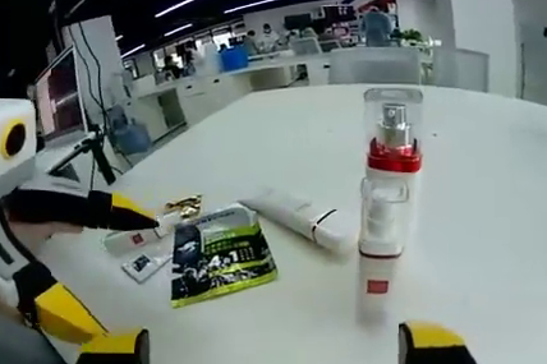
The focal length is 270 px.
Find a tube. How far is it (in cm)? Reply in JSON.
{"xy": [298, 215], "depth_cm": 29.5}
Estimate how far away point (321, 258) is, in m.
0.27
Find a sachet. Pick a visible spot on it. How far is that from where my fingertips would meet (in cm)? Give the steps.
Where the fingertips would meet: pixel (296, 319), depth ≈ 12.8 cm
Sachet: pixel (219, 261), depth ≈ 29.3 cm
Ahead = object depth - fingertip depth = 29.3 - 12.8 = 16.5 cm
Right of the fingertips ≈ -7.3 cm
Down from the fingertips ≈ 0.2 cm
Straight-line distance = √(ahead² + right² + down²) = √(16.5² + (-7.3)² + 0.2²) = 18.0 cm
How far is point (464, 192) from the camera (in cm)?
30.8
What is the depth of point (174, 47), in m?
4.73
